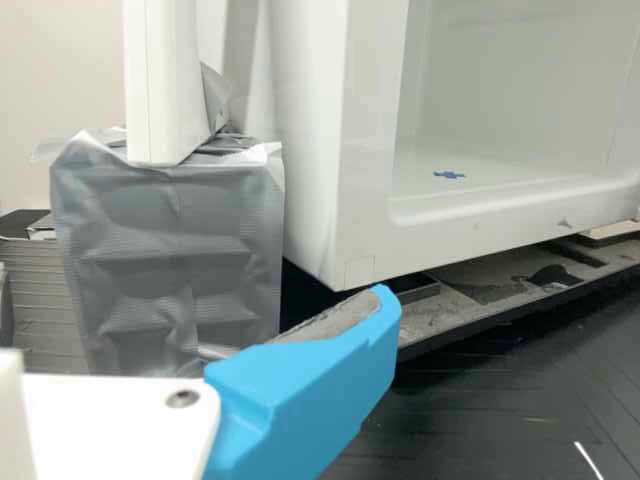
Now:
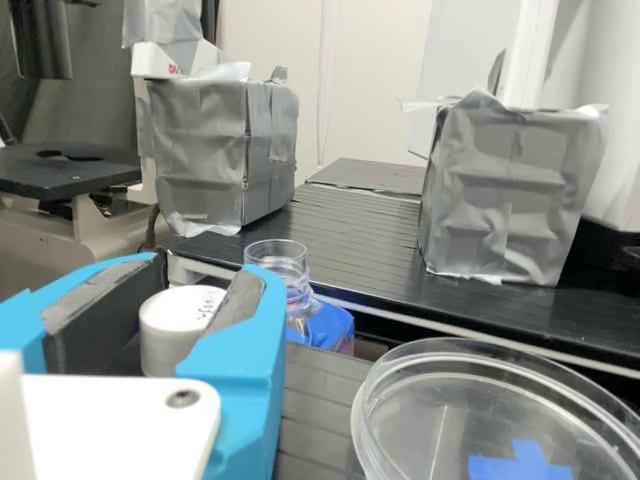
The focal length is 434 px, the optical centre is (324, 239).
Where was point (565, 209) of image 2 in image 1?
[260, 281]
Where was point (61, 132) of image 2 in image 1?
out of view
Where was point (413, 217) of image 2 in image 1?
hidden
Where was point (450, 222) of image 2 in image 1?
[110, 327]
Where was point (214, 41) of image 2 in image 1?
out of view
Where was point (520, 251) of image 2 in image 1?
[219, 342]
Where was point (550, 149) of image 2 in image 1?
[217, 210]
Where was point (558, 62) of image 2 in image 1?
[254, 75]
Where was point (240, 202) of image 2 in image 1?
out of view
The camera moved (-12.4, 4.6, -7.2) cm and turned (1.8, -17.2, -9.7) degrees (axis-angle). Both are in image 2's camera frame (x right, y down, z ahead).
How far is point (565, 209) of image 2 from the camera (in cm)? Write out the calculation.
Match in image 1: (260, 281)
Lens distortion: small
Corrected for the turn = (260, 281) rotated by (-1.8, 17.2, 9.7) degrees = (383, 294)
Disparity in x = 383 - 565 = -182 px
Pixels from centre = 383 - 324 = 59 px
Depth = (focal length · move right - pixels from centre · move ahead) / disparity = (434 · (-12.4) - 59 · (-7.2)) / (-182) = (-5381.6 - (-424.8)) / (-182) = -4956.8 / (-182) = 27.2 cm
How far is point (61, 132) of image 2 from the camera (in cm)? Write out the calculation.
Match in image 1: out of view, so can't triangulate
Estimated depth ≈ 119.4 cm
